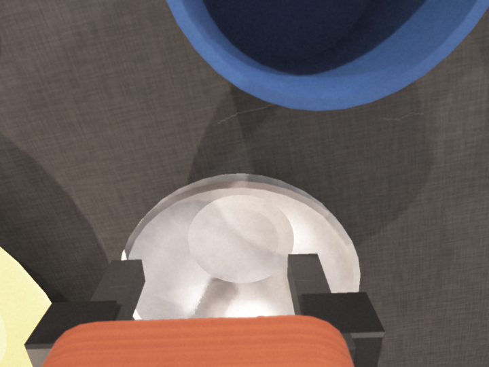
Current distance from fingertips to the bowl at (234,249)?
4.6 centimeters
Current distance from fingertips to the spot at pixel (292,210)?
5.3 centimeters
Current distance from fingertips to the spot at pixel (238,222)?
4.2 centimeters
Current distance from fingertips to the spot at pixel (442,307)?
16.4 centimeters
